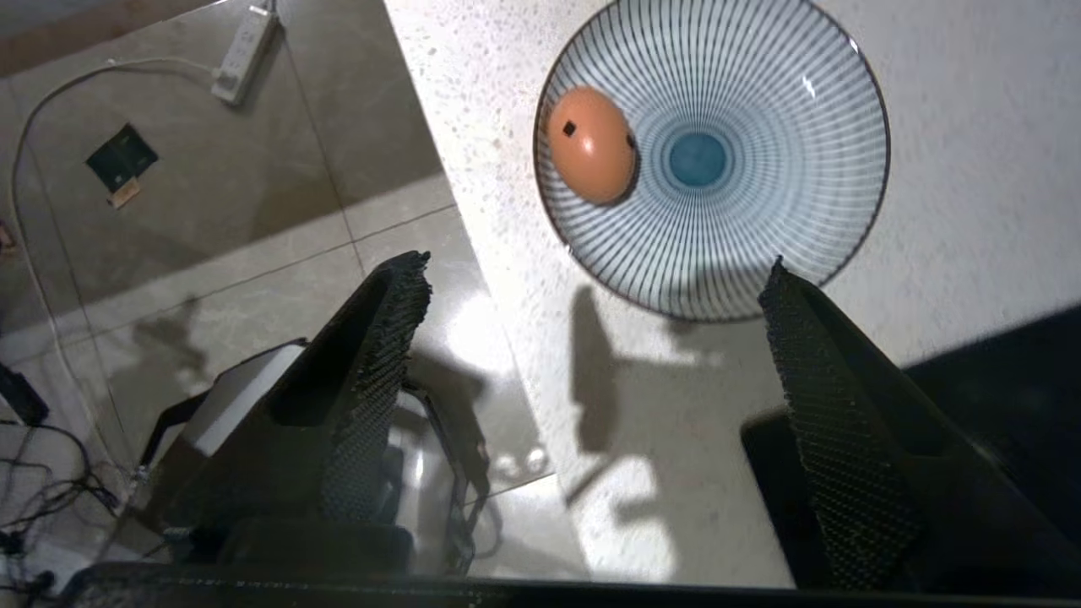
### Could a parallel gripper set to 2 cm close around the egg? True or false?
False

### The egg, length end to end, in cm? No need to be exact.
Approx. 6 cm

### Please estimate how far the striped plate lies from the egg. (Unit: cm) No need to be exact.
Approx. 13 cm

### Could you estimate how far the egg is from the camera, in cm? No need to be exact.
Approx. 26 cm

